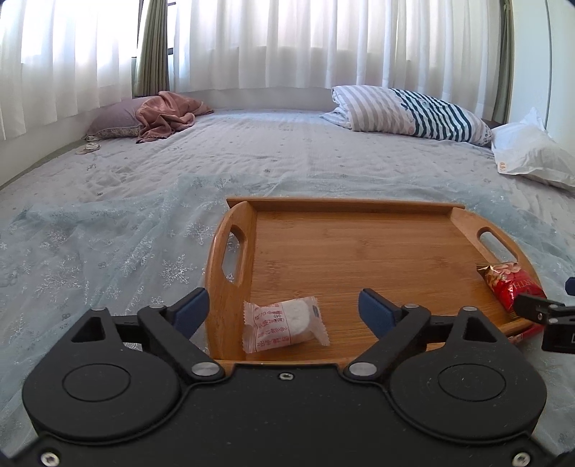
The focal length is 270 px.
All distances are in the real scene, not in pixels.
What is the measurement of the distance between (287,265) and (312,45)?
151.8cm

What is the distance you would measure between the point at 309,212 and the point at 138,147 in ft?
2.18

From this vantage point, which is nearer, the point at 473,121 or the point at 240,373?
the point at 240,373

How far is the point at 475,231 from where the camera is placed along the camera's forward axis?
1.040 feet

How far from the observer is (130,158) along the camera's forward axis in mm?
631

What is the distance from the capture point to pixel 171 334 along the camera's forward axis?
0.07 meters

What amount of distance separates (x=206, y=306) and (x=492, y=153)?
1.42 meters

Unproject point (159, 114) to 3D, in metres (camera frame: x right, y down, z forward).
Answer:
(-0.512, -0.449, 0.924)

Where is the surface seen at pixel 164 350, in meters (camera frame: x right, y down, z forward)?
(-0.036, 0.036, 0.067)

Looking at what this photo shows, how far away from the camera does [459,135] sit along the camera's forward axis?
1102mm

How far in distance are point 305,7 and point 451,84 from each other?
1029 millimetres

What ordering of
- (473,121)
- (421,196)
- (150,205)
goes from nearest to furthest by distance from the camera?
1. (150,205)
2. (421,196)
3. (473,121)

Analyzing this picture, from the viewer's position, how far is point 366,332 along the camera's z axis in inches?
7.85

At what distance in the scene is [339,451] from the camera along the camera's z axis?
0.04 metres

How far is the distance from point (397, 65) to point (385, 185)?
132.2 cm

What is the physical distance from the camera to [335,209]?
0.37 metres

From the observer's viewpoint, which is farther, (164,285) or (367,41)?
(367,41)

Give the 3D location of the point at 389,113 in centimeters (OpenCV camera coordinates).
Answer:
(44.4, -49.4, 103.8)

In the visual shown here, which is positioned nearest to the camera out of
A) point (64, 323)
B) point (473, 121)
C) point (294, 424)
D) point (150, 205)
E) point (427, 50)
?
point (294, 424)

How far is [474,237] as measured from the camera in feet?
1.03

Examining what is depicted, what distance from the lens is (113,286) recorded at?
0.21 meters

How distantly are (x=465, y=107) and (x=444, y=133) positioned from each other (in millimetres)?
631

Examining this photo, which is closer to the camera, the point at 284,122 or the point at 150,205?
the point at 150,205
